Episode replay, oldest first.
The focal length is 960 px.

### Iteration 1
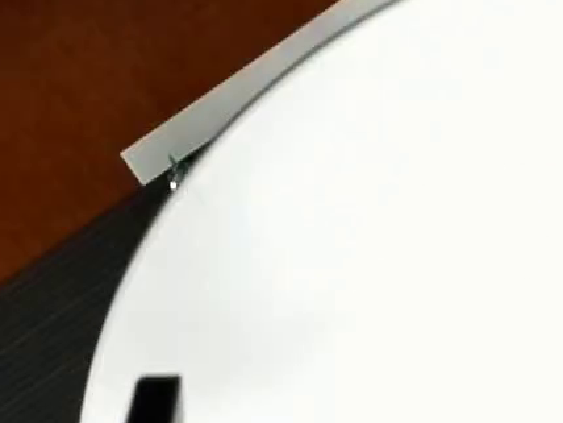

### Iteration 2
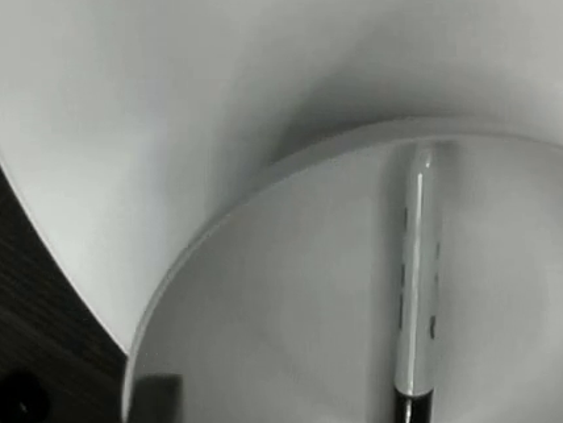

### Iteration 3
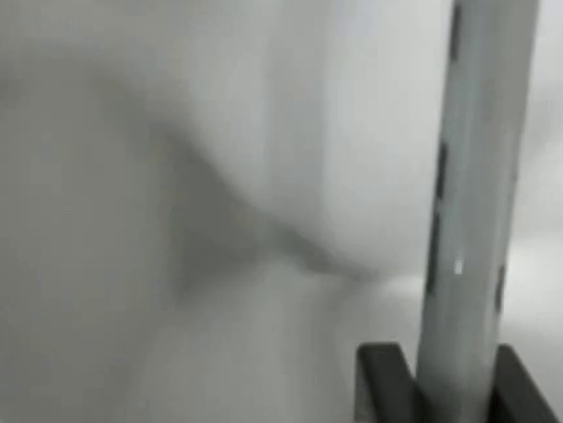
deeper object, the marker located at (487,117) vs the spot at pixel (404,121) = the spot at pixel (404,121)
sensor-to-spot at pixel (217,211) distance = 216 mm
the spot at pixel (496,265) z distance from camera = 142 mm
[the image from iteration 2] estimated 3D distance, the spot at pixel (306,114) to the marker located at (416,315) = 75 mm
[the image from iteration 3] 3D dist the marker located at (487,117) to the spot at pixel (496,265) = 22 mm
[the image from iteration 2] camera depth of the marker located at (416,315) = 316 mm
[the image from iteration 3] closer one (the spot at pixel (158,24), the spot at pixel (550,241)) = the spot at pixel (158,24)
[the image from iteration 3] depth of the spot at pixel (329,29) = 206 mm
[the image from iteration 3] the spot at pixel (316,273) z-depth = 227 mm
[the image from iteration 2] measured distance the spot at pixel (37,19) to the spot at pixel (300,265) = 111 mm
